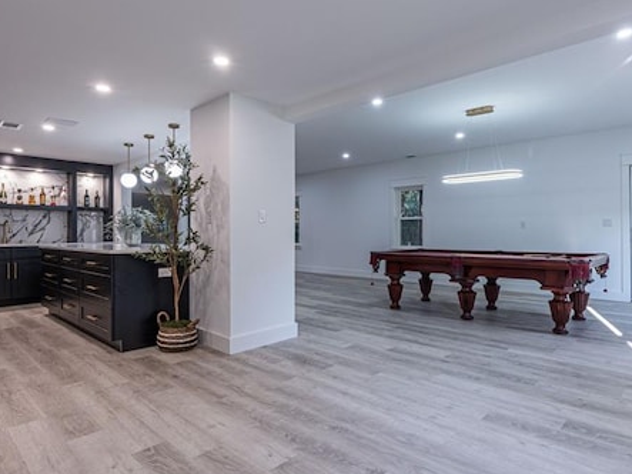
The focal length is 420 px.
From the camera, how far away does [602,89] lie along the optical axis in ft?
14.1

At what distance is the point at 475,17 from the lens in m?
2.49

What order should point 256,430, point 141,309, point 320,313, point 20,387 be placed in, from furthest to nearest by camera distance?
point 320,313 > point 141,309 > point 20,387 > point 256,430

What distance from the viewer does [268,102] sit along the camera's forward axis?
13.0 ft

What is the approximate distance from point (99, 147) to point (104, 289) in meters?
3.07

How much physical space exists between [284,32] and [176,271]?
2228 mm

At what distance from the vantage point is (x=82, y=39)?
8.87 ft

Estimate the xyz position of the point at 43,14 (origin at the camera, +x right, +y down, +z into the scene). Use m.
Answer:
(-1.55, -1.27, 2.40)

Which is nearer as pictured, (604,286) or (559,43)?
(559,43)

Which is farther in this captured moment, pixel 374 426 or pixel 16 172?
pixel 16 172

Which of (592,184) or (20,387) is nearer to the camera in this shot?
(20,387)

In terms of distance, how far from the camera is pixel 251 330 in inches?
151

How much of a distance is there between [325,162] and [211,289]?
5369 millimetres

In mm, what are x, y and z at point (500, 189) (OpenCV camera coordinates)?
(3140, -817, 7241)

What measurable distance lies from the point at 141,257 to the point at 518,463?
319cm

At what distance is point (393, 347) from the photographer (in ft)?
12.6

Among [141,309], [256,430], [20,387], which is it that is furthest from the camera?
[141,309]

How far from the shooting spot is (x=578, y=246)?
21.2ft

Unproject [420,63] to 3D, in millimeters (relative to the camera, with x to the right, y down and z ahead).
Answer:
(750, -1249, 3048)

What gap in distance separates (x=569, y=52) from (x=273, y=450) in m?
3.58

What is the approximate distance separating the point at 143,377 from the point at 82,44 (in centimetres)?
232

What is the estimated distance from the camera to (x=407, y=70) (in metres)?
3.14

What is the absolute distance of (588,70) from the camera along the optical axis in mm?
3766
